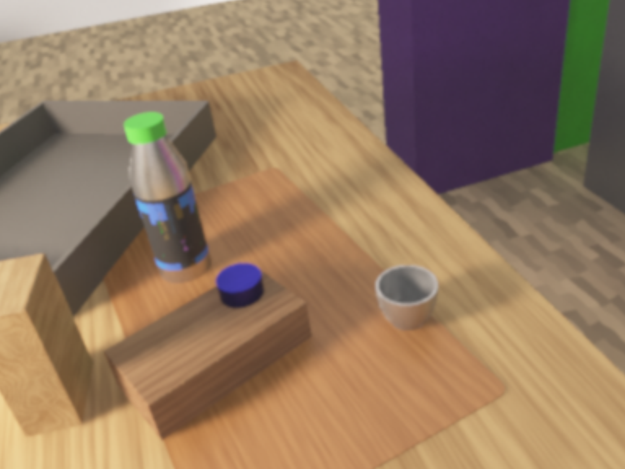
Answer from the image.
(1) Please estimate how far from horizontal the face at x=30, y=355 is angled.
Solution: Approx. 90 degrees
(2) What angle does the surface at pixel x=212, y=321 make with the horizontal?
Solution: Approx. 0 degrees
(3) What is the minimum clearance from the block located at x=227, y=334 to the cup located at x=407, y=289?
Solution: Approx. 5.4 cm
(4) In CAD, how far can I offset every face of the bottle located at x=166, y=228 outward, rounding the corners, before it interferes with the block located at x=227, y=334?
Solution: Approx. 6.3 cm
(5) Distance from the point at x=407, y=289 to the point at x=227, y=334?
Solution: Approx. 14.8 cm
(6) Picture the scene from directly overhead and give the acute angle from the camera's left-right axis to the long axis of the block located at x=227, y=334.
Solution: Approx. 40 degrees
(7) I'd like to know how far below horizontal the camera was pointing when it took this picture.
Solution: Approx. 35 degrees
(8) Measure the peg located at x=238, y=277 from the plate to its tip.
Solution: Approx. 1.6 cm
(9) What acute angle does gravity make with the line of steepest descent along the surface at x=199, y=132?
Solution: Approx. 0 degrees
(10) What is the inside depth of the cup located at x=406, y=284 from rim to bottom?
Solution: Approx. 2.9 cm
